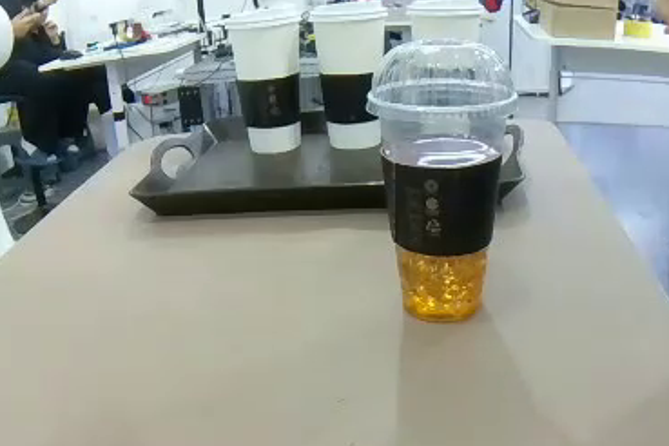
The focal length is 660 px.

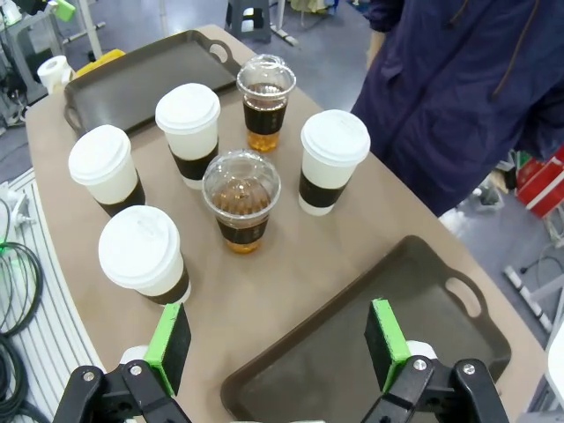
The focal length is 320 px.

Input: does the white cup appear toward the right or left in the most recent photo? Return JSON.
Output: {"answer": "left"}
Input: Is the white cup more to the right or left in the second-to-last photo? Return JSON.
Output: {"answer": "right"}
